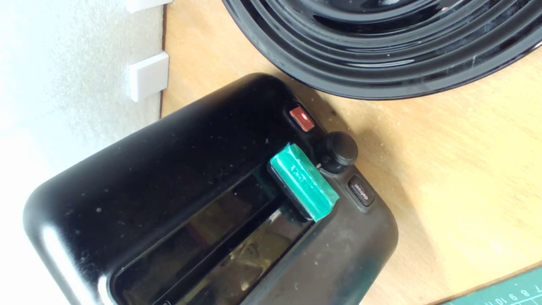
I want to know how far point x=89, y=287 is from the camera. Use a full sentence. The depth at point x=89, y=287 is 124 mm.
